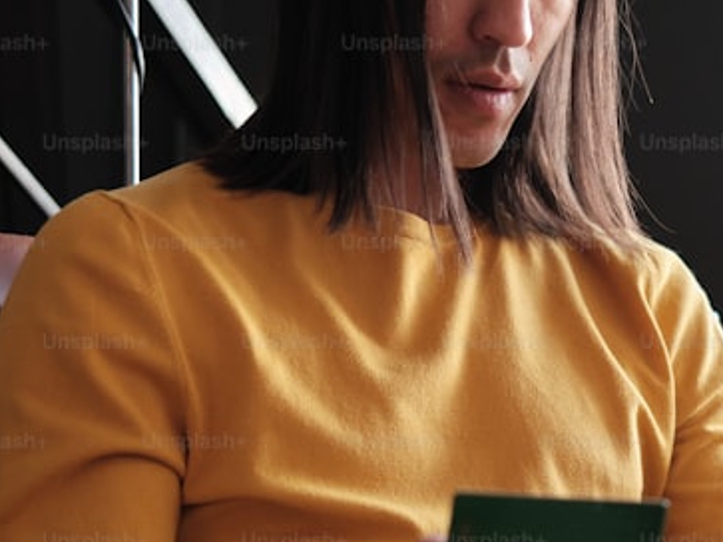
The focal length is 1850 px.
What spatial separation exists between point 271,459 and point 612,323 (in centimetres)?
33

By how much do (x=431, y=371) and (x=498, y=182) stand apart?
23 cm

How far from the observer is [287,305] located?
3.83 ft

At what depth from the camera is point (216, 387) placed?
1113 millimetres

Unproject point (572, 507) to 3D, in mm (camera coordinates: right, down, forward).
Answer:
(79, 88, 687)

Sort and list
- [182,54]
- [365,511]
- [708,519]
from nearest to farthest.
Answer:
[365,511], [708,519], [182,54]

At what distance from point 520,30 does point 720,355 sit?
30 cm

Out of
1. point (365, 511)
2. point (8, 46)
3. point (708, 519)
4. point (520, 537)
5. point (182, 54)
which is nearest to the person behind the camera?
point (520, 537)

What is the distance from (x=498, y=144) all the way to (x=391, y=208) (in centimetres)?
10

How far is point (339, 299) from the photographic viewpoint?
1194 mm

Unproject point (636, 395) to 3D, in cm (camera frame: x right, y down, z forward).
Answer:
(19, 9, 126)

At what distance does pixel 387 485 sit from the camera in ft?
3.68

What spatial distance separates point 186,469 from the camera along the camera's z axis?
110 cm

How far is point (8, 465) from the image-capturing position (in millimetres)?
1043

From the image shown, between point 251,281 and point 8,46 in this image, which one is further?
point 8,46

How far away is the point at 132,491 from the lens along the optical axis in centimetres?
105

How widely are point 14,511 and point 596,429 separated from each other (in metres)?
0.40

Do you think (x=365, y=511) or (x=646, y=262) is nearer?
(x=365, y=511)

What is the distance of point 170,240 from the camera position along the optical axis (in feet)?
3.78

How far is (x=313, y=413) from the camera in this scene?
1115 mm

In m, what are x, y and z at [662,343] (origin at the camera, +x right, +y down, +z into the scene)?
(0.21, 0.05, 1.31)

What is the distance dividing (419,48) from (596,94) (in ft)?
0.71
